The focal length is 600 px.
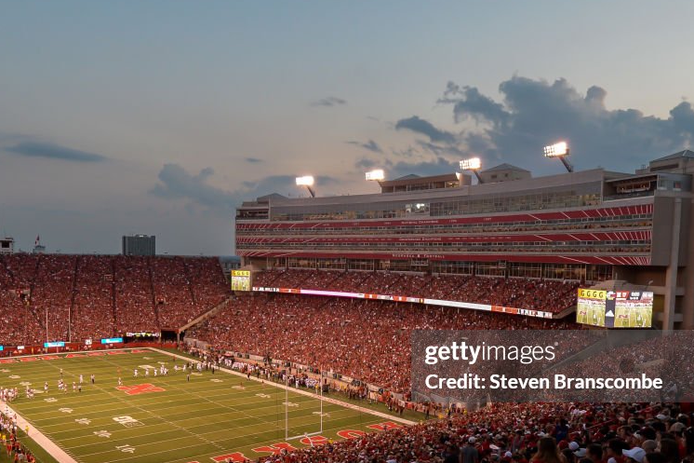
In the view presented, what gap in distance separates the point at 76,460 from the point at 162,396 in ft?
40.6

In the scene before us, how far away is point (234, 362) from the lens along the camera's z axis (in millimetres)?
50530

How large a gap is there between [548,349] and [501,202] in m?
16.0

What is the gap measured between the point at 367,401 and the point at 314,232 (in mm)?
29739

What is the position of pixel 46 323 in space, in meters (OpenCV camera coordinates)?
(-28.91, 8.87, 56.47)

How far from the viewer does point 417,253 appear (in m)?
57.1

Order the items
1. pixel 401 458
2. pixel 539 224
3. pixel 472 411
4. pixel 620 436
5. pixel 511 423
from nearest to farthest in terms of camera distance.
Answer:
pixel 620 436
pixel 401 458
pixel 511 423
pixel 472 411
pixel 539 224

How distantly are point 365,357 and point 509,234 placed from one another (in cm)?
1527

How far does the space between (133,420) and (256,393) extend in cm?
931

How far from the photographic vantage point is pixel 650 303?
118 ft

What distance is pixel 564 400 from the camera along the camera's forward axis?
29.7 metres

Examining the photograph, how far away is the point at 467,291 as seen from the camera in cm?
4872

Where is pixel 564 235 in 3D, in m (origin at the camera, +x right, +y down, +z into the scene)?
(15.50, 0.31, 43.99)

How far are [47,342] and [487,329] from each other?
129 ft

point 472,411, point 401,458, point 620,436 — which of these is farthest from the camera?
point 472,411

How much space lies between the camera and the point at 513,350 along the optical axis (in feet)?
123

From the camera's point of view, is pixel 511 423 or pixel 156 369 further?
pixel 156 369

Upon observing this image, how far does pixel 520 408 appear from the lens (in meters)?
27.5

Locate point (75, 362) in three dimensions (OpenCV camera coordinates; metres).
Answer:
(-22.94, 11.09, 49.54)

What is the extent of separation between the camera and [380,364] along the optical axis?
140 feet

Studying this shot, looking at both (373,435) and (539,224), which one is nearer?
(373,435)

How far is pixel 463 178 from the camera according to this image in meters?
59.8

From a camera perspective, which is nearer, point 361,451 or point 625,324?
point 361,451
